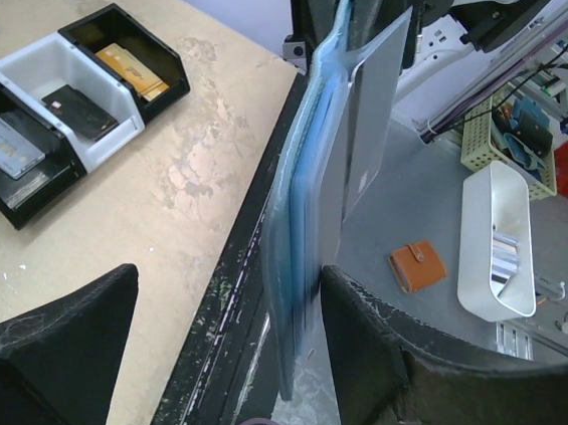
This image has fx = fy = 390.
Planning a pinch grasp: is the white bin at (495, 192) narrower than the 7 centimetres finger gap?
Answer:
nope
Depth reading at the black tray at (111, 24) (centimeters)? Leave out the unit.
Answer:
65.5
